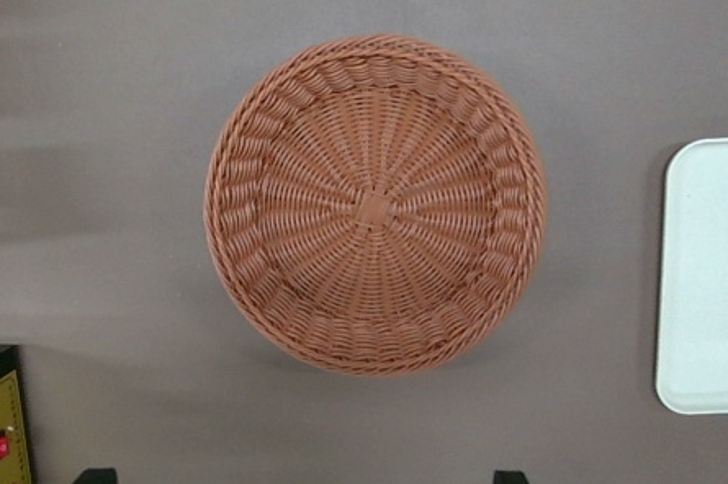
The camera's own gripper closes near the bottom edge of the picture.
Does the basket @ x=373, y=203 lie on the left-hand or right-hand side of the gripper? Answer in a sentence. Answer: To grasp the basket @ x=373, y=203, the jaws have to slide right.
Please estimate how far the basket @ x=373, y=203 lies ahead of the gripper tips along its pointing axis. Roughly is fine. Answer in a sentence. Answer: The axial distance from the jaws to the basket @ x=373, y=203 is 436 millimetres.
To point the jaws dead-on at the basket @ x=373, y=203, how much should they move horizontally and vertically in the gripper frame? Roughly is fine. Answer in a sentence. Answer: In gripper coordinates, pointing the fingers straight at the basket @ x=373, y=203 calls for a shift of 29 millimetres to the right and 48 millimetres up.
